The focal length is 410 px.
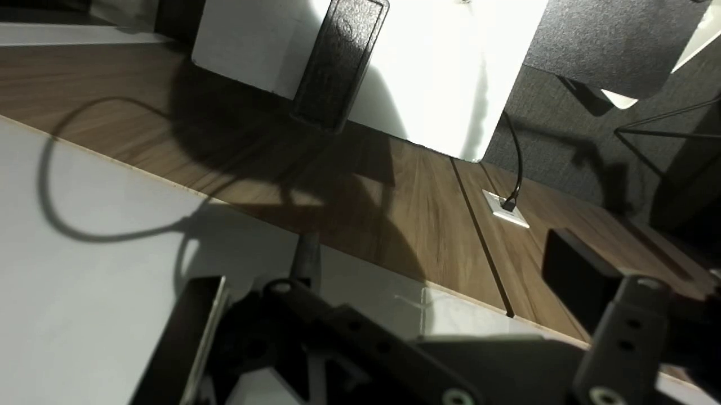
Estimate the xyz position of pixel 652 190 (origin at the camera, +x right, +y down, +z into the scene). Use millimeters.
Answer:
(934, -41, 1325)

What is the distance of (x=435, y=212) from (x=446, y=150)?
1.224 feet

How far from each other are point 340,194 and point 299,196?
0.085m

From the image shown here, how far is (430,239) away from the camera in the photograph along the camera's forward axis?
651mm

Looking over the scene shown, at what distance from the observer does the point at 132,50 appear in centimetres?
100.8

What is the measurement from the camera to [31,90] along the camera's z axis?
0.607 meters

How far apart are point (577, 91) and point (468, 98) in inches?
40.56

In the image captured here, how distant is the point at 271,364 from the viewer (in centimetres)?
11.6

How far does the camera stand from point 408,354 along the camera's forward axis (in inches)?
3.16

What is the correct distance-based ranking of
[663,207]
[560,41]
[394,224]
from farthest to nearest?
1. [663,207]
2. [394,224]
3. [560,41]

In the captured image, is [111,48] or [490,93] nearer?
[490,93]

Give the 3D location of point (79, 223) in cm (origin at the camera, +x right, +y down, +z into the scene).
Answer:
(-27.3, 2.0, 40.1)

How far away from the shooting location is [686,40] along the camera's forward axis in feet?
1.368

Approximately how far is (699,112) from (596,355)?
1509mm

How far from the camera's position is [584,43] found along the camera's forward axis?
0.434 metres

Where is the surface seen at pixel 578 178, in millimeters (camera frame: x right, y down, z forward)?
(708, -80, 1343)

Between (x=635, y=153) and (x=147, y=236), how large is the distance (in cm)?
139.2

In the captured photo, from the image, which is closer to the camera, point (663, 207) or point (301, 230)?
point (301, 230)

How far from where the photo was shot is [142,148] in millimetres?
571

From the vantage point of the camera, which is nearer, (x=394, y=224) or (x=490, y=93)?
(x=490, y=93)

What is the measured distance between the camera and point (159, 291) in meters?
0.363

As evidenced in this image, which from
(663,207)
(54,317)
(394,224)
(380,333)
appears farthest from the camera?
(663,207)

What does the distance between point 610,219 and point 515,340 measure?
137.5 centimetres
